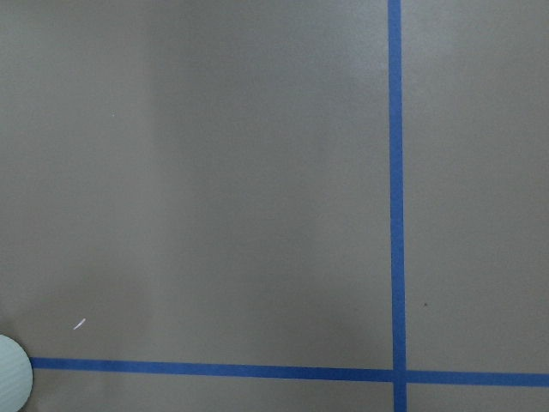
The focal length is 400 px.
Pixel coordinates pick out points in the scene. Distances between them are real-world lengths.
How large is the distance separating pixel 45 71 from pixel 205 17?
6.10 inches

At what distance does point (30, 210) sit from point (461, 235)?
0.372m

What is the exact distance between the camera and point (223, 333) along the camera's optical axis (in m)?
0.334

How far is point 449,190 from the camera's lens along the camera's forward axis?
310mm

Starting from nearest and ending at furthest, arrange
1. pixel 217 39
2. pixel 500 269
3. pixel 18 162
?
pixel 500 269 < pixel 217 39 < pixel 18 162

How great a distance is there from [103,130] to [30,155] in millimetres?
74

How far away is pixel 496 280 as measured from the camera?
12.00 inches

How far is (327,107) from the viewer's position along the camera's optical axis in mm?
324

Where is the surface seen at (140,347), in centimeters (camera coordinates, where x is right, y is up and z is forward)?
(-11.7, -12.3, 34.4)

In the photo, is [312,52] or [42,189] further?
[42,189]

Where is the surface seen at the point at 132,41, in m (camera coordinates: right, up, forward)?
(-0.126, 0.143, 0.348)

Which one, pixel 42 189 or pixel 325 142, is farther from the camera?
pixel 42 189

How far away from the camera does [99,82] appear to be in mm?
352

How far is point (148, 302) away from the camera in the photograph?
343mm

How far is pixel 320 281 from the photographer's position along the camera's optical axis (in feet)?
1.060

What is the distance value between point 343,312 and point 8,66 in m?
0.373

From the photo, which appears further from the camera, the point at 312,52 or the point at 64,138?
the point at 64,138

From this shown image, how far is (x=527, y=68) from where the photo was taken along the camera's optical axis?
0.303 m

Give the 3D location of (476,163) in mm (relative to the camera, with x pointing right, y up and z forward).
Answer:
(156, 32, 308)

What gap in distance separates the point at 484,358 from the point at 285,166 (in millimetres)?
216

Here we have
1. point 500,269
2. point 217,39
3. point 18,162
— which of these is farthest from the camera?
point 18,162

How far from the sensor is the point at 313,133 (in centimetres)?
32.5

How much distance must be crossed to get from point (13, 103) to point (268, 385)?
13.40 inches
